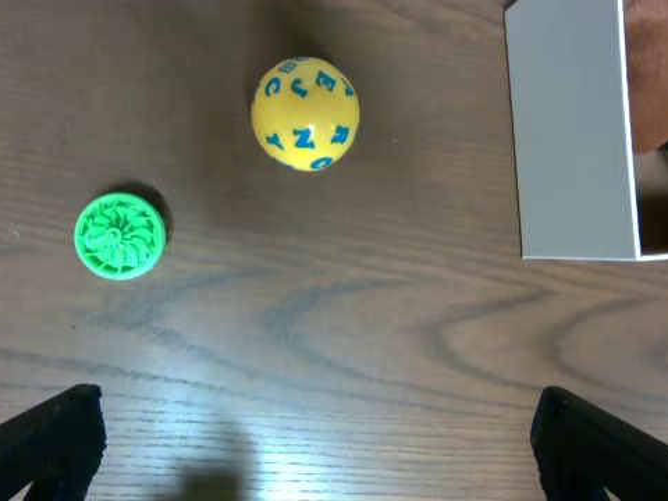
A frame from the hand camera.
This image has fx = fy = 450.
Horizontally in the image, the green disc is, relative to the ball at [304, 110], to the left.
In image terms, the vertical direction the ball must move to reach the green disc is down.
